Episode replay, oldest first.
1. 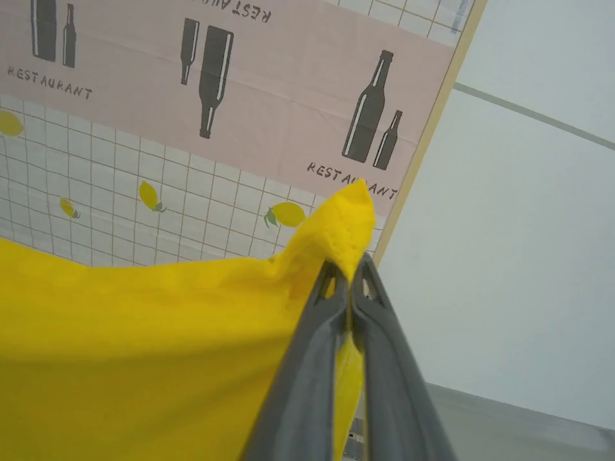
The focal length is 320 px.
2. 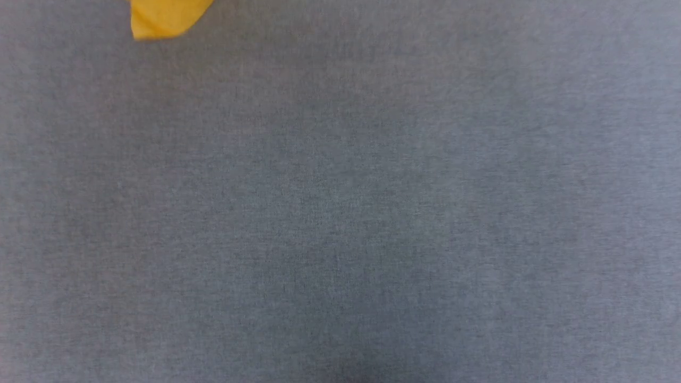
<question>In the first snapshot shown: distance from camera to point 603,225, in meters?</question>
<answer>roughly 0.693 meters</answer>
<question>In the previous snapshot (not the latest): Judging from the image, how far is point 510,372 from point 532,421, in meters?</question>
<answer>roughly 0.248 meters</answer>
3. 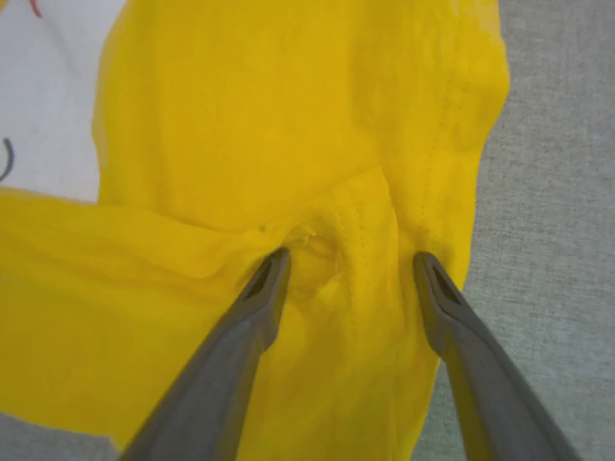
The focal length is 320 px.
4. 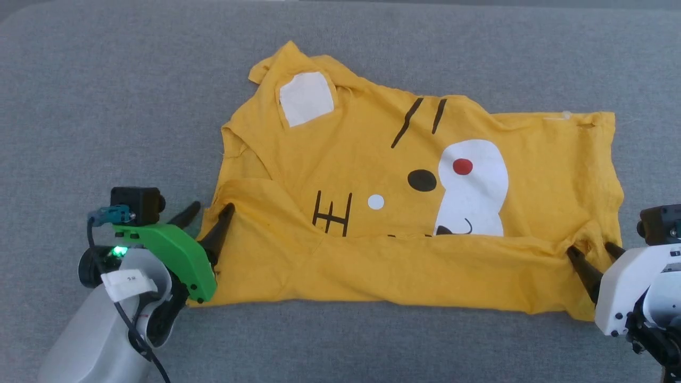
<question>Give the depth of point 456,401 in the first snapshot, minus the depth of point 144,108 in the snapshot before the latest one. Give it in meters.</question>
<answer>0.851 meters</answer>
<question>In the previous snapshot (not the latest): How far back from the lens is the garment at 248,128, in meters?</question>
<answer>roughly 0.112 meters</answer>
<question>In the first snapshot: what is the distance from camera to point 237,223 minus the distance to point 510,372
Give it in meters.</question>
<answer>roughly -0.240 meters</answer>
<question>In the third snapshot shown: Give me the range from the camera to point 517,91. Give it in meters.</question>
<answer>roughly 0.102 meters</answer>
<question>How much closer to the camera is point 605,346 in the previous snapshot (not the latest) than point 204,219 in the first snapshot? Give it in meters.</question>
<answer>0.578 meters</answer>
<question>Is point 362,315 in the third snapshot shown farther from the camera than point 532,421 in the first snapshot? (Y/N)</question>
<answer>N</answer>
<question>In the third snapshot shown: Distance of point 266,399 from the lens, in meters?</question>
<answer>roughly 0.099 meters</answer>
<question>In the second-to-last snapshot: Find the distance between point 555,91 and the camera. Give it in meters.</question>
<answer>roughly 0.100 meters</answer>
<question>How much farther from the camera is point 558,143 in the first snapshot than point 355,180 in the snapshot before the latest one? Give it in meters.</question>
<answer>0.548 meters</answer>
